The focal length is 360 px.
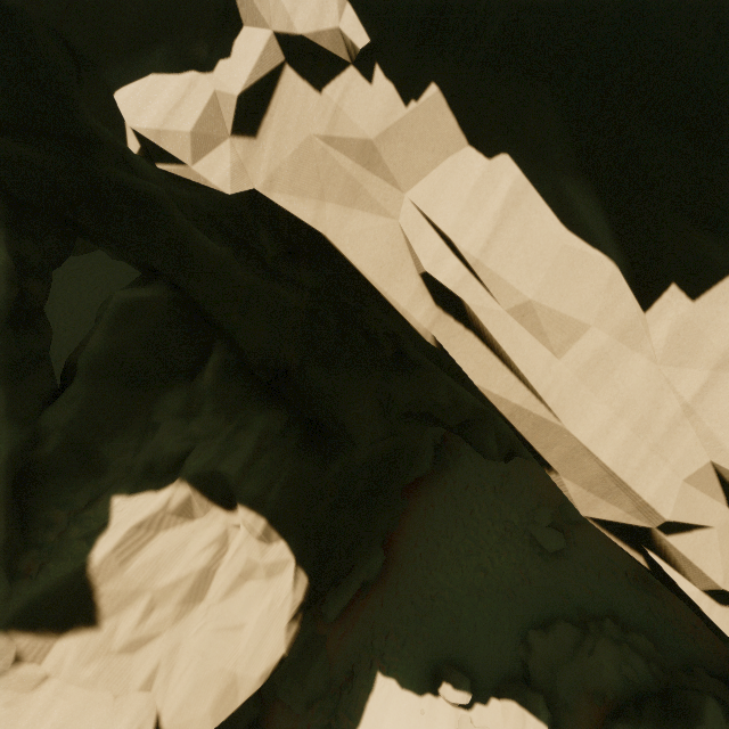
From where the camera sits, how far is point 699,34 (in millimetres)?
3443

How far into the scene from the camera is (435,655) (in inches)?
578

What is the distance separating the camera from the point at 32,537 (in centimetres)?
868

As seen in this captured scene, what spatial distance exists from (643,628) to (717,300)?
66.3 ft

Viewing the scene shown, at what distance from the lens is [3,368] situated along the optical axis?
8875 millimetres

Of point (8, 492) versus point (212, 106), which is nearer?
point (212, 106)

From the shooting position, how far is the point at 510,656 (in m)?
15.1

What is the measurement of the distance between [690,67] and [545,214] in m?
1.74

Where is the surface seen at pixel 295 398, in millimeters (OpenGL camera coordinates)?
(-2022, -986, -10695)

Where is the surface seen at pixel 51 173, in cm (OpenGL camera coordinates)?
(-732, 447, -853)

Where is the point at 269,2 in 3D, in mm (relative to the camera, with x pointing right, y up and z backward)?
(-1244, 4728, -4766)

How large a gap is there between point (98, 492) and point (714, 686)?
84.8 feet

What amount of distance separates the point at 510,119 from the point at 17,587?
43.4ft

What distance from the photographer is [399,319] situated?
6266 mm

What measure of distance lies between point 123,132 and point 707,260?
25.9ft

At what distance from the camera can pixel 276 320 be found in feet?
32.3

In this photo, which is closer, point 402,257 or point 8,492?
point 402,257

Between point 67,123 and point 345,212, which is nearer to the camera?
point 345,212

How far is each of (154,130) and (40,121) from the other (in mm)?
3493

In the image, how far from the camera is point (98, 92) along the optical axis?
17.7ft

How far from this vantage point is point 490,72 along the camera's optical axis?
15.0 feet

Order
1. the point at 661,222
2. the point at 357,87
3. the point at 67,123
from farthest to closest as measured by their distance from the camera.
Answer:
the point at 67,123, the point at 357,87, the point at 661,222

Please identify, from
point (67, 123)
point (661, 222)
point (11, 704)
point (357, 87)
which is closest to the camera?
point (661, 222)
